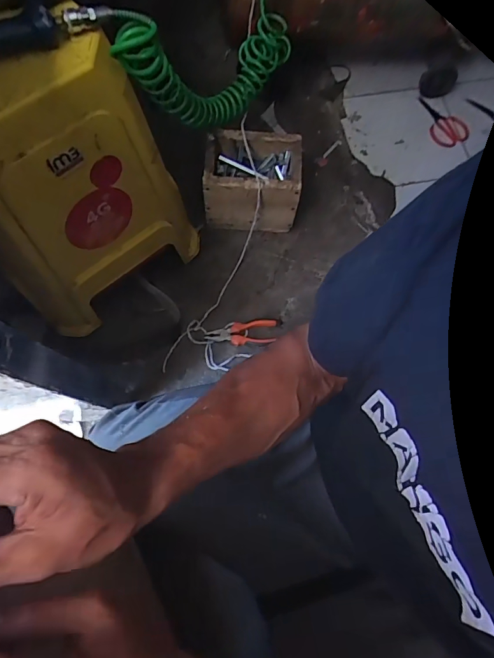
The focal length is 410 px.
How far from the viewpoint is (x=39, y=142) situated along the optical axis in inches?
20.10

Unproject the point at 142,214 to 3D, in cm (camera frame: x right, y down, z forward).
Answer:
(-18.6, -20.2, 73.3)

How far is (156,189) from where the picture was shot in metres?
0.733

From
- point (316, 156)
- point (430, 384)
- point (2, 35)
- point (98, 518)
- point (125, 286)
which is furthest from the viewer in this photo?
point (316, 156)

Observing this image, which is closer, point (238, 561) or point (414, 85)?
point (238, 561)

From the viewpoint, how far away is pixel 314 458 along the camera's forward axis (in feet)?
1.872

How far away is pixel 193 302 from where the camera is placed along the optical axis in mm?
901

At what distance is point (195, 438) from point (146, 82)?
537mm

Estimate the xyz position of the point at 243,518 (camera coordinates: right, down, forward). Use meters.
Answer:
(-0.005, 0.253, 0.551)

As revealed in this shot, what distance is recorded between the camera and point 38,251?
2.110 ft

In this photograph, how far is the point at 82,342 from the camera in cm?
86.4

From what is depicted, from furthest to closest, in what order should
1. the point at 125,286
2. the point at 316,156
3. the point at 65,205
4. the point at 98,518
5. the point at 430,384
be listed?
the point at 316,156
the point at 125,286
the point at 65,205
the point at 430,384
the point at 98,518

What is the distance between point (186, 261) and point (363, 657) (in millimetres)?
750

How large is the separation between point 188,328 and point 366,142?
68.7 cm

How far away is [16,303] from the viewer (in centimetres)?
79.1

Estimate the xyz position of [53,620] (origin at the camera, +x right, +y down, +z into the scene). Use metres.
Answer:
(-0.104, 0.157, 0.223)

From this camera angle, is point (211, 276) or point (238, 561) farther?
point (211, 276)

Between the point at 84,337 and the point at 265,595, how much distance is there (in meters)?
0.594

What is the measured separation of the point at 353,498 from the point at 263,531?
15.5 centimetres

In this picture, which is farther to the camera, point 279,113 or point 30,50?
point 279,113

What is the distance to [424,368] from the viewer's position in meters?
0.389

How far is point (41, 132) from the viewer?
508mm

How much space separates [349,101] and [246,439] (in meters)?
1.094
